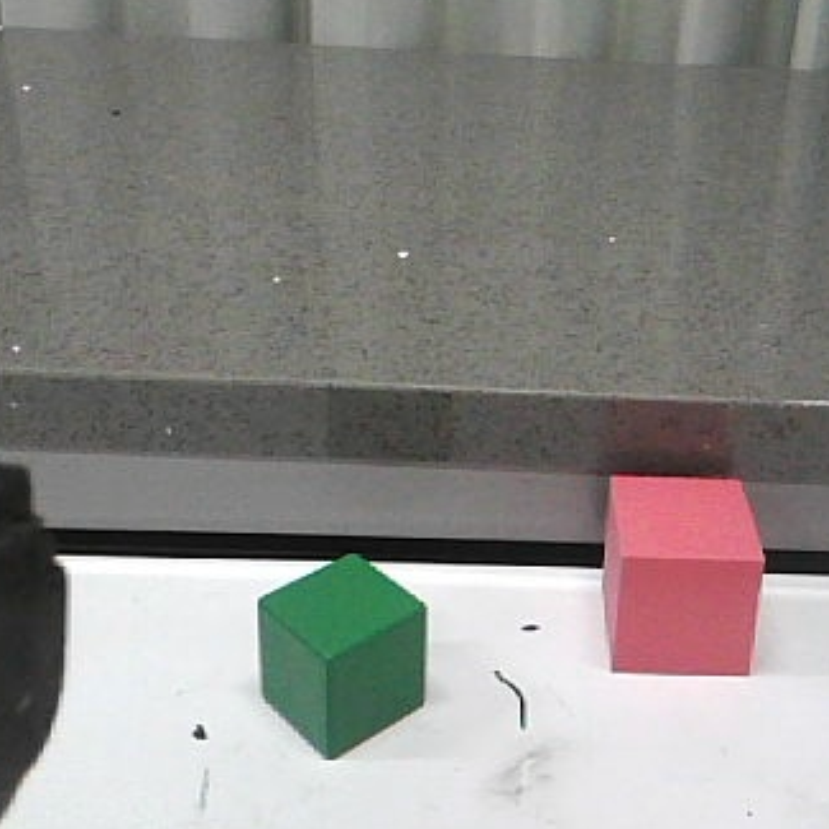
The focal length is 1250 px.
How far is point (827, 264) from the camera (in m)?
0.710
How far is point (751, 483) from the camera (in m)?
0.580
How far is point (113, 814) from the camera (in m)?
0.453
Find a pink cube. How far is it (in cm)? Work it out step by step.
Pixel: (679, 539)
Endpoints: (680, 673), (685, 481)
Apparent size = √((685 − 680)² + (673 − 481)²) = 192 px
Actual size ≈ 8.1 cm
Distance = focal length × actual size / apparent size = 1250 × 8.1 / 192 = 52.7 cm
